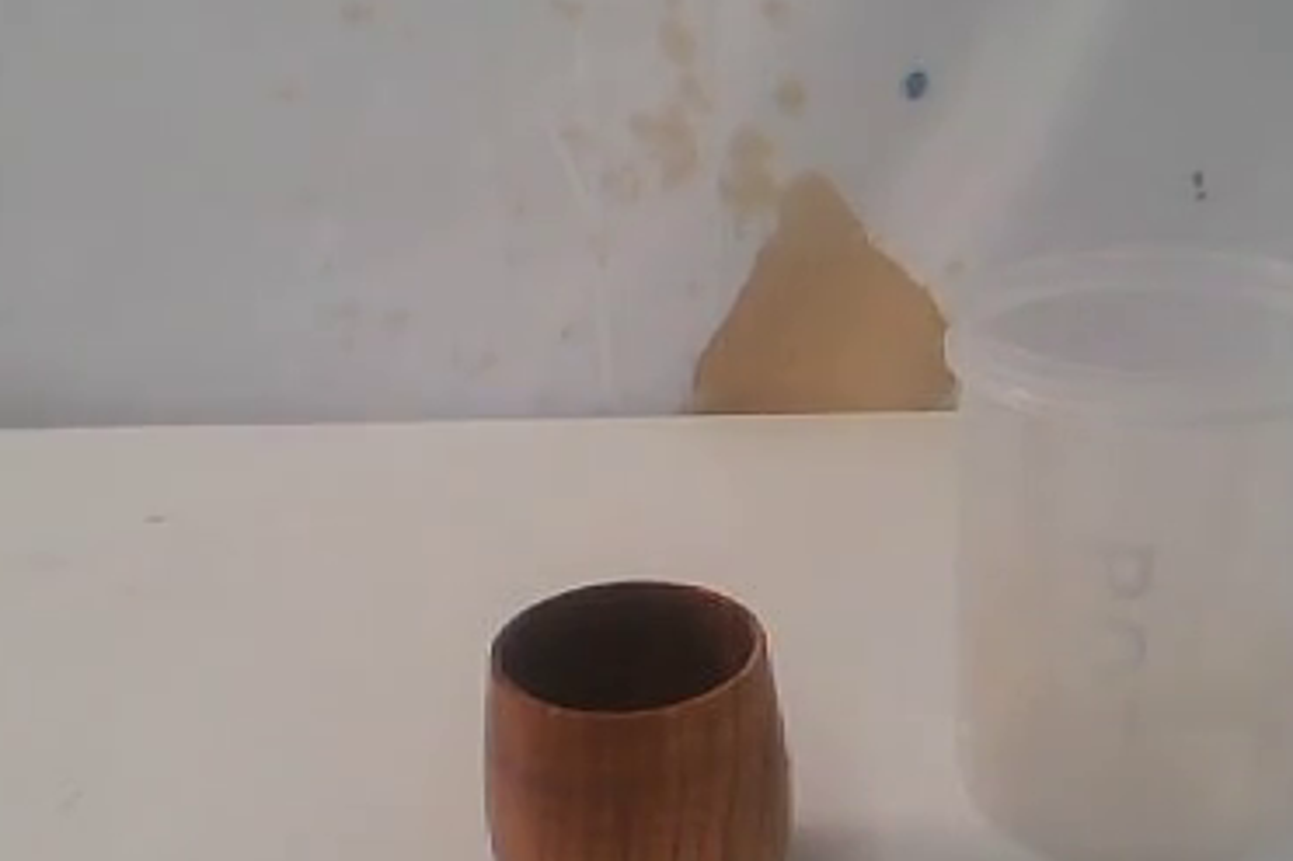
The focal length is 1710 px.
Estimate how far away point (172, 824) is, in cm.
48.7
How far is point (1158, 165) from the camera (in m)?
0.716
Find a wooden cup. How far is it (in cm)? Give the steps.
Position in the image: (632, 730)
Endpoints: (485, 778), (779, 720)
Apparent span = sqrt((779 - 485)^2 + (778 - 720)^2) = 300 px
Actual span ≈ 6.9 cm
Distance = focal length * actual span / apparent span = 1710 * 6.9 / 300 = 39.3 cm
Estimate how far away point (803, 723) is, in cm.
51.7
